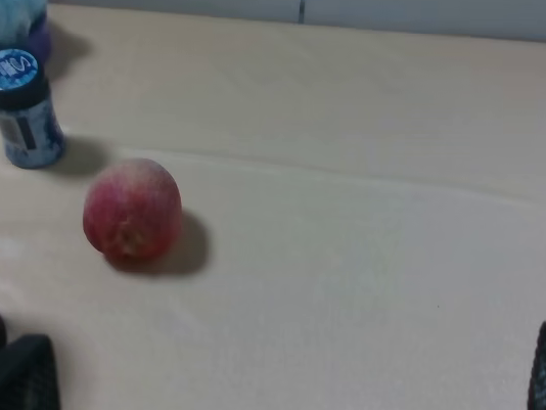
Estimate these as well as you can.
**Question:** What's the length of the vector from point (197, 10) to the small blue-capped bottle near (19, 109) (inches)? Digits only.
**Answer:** 11.4

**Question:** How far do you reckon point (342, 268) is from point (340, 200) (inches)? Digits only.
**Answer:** 2.7

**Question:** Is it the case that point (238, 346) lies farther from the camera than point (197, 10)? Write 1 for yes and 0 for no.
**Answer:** 0

